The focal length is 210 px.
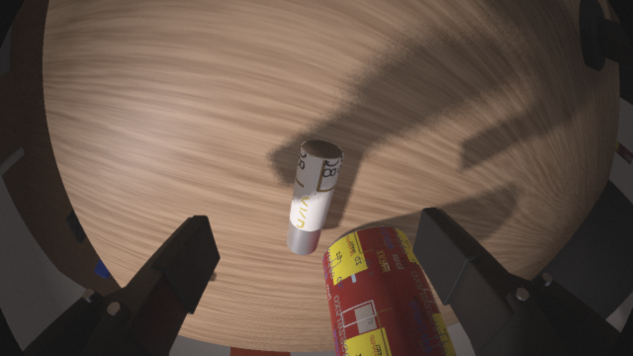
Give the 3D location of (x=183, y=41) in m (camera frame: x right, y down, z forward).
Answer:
(-0.062, -0.063, 0.070)

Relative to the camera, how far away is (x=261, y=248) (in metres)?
0.154

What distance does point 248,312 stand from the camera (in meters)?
0.236

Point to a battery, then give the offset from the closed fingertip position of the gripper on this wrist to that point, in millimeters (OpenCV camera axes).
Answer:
(313, 194), offset (-1, -18, 13)

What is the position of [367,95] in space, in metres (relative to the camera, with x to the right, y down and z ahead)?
(0.025, -0.040, 0.097)

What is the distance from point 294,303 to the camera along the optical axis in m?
0.221

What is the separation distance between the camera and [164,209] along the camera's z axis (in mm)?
124

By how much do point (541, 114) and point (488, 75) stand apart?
0.315ft

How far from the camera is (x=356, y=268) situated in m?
0.123

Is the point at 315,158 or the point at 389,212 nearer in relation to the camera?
the point at 315,158

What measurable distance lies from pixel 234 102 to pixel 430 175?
0.127 metres

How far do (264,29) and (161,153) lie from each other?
0.291 feet

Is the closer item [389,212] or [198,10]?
[198,10]

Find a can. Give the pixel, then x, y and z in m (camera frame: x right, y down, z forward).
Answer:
(382, 298), at (0.037, 0.067, 0.101)

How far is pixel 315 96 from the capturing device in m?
0.095

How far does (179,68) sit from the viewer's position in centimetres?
7.8

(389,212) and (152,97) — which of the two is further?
(389,212)

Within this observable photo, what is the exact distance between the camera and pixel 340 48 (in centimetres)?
8.3
